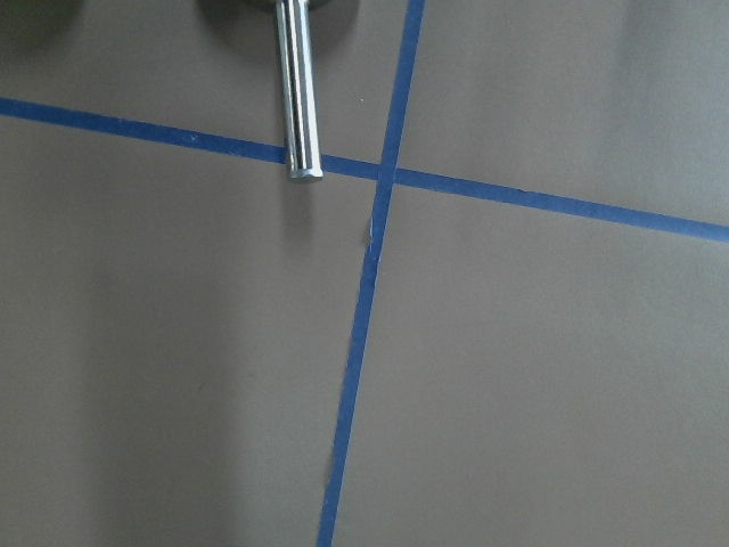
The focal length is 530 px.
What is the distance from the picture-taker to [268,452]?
33.7cm

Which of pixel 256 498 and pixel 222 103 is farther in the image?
pixel 256 498

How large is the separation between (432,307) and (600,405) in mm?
135

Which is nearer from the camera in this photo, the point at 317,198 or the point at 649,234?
the point at 317,198

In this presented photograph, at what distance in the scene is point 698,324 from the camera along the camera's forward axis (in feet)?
1.166

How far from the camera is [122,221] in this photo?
31.5 centimetres

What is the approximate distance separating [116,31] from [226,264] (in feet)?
0.488

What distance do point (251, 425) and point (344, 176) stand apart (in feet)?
0.550

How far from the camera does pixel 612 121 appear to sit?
0.337 metres

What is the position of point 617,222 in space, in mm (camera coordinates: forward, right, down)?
(343, 164, -32)

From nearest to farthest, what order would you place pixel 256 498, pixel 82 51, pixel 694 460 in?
pixel 82 51 < pixel 256 498 < pixel 694 460

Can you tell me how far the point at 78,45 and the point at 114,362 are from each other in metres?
0.189

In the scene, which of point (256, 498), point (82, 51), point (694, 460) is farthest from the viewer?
point (694, 460)

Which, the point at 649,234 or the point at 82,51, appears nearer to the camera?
the point at 82,51

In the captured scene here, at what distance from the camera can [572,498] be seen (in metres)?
0.358

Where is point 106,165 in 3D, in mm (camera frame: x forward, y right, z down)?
(312, -154, -63)

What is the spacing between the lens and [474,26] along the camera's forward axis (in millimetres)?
323

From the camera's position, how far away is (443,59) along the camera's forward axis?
1.062 ft

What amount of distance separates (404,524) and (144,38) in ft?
1.129

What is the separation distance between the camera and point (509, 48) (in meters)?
0.327

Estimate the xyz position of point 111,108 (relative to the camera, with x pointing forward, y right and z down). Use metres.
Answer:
(0.309, -0.150, -0.096)

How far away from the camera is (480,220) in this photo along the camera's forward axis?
0.335m

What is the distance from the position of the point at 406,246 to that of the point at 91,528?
0.872ft
